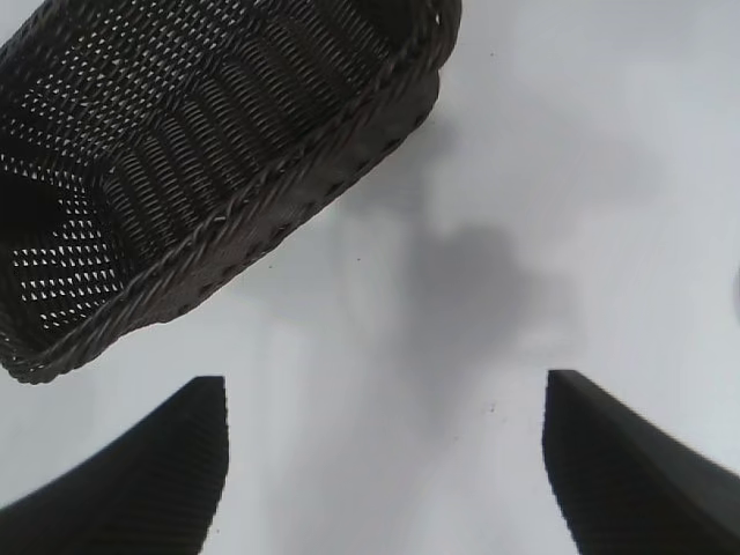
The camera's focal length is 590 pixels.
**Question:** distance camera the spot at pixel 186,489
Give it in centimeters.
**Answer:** 9.9 cm

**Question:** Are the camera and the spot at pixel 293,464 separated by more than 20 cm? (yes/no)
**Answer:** Yes

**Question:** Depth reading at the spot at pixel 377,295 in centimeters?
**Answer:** 31.9 cm

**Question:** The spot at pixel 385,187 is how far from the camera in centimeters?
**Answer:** 33.4 cm

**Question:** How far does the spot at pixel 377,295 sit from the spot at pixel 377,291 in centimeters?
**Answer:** 0.2 cm

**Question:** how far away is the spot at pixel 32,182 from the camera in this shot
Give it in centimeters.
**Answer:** 35.2 cm

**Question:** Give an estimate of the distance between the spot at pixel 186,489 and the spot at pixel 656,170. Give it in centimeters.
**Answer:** 26.3 cm

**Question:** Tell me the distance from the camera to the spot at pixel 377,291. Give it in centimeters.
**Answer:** 32.0 cm

